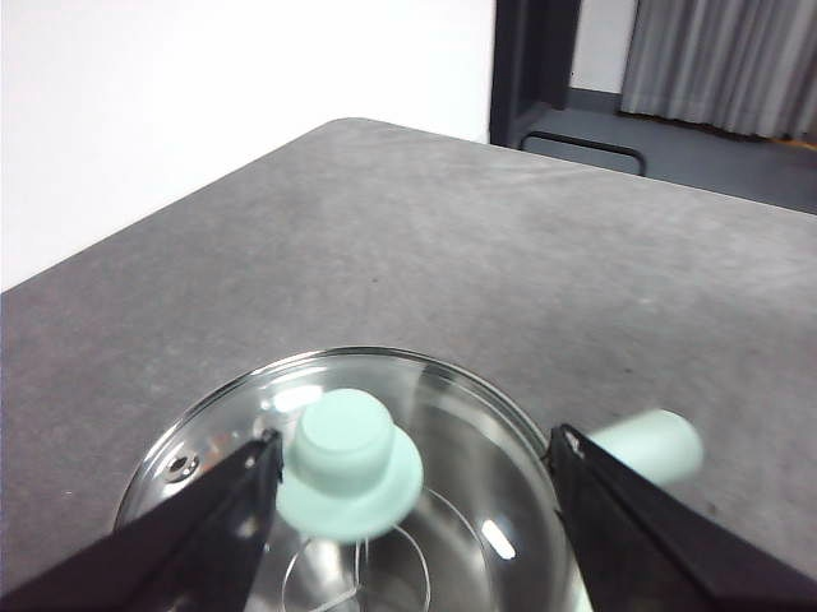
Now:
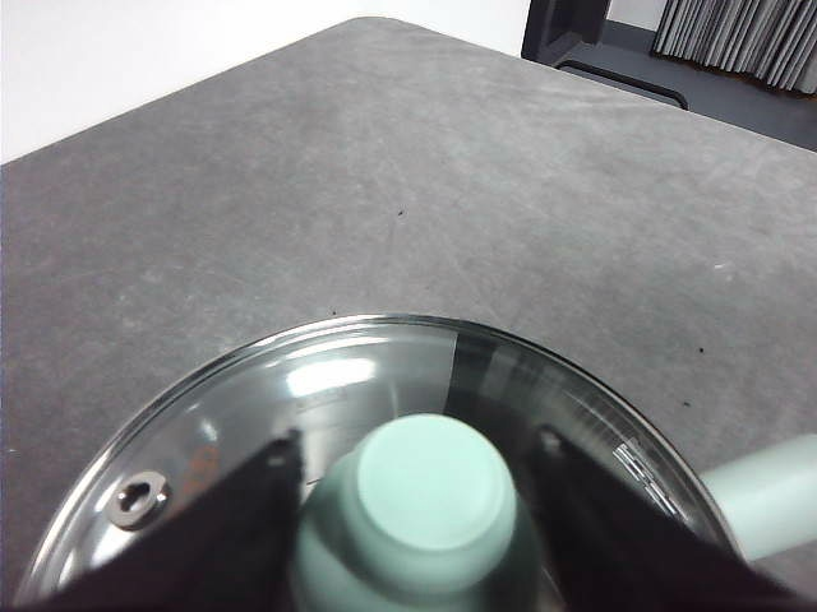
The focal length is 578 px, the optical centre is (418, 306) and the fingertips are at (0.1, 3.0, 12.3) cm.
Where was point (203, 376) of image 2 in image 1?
[215, 397]
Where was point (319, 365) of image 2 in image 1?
[296, 388]
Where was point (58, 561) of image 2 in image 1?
[138, 507]
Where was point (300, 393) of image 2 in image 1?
[284, 409]
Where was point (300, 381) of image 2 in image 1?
[283, 401]
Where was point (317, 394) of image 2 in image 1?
[296, 410]
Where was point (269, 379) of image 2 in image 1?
[261, 398]
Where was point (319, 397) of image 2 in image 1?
[298, 408]
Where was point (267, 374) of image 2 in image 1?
[259, 395]
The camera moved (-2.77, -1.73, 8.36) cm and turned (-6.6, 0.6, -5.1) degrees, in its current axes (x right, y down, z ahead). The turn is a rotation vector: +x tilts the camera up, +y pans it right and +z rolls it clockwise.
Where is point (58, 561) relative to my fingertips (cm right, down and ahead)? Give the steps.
Same point in image 1: (138, 507)
Lens distortion: small
Corrected for the turn = (138, 507) rotated by (6.6, -0.6, 5.1) degrees = (126, 411)
Parallax in y = 411 - 561 = -150 px
Pixels from centre = 411 - 306 = 105 px
Depth = (focal length · move down - pixels from centre · move ahead) / parallax = (578 · (-1.73) - 105 · 8.36) / (-150) = (-999.94 - 877.8) / (-150) = -1877.74 / (-150) = 12.5 cm
Right of the camera = (x - centre x) · depth / focal length = (58 - 418) · 12.5 / 578 = -7.8 cm
Down from the camera = (y - centre y) · depth / focal length = (561 - 306) · 12.5 / 578 = 5.5 cm
From the fingertips = (right, down, depth) - fingertips = (-7.8, 5.5, 12.5) - (0.1, 3.0, 12.3) = (-7.9, 2.5, 0.2) cm
If I closed now, would that point be between the fingertips? no
